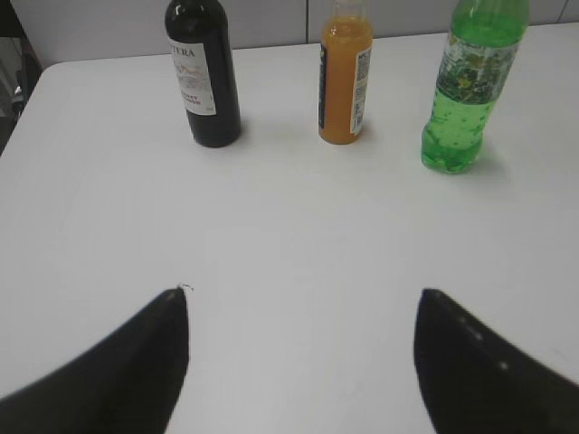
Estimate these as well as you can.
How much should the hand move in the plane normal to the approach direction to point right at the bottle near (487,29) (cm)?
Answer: right 14.6 cm, up 7.8 cm
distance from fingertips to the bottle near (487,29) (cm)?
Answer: 31.5 cm
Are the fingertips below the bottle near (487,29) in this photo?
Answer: yes
